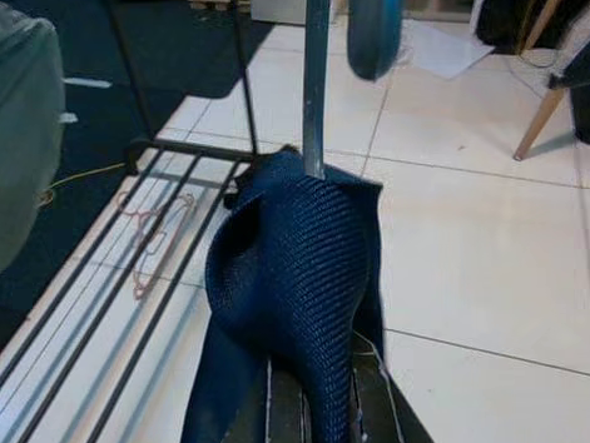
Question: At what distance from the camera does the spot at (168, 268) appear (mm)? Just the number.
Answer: 1173

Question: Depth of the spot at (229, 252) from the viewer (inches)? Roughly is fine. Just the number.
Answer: 4

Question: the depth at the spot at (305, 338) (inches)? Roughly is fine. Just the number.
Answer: 3

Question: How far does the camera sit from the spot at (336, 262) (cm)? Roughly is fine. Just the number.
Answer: 8

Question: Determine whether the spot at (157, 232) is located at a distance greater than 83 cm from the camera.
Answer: yes

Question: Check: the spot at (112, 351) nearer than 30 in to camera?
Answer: no

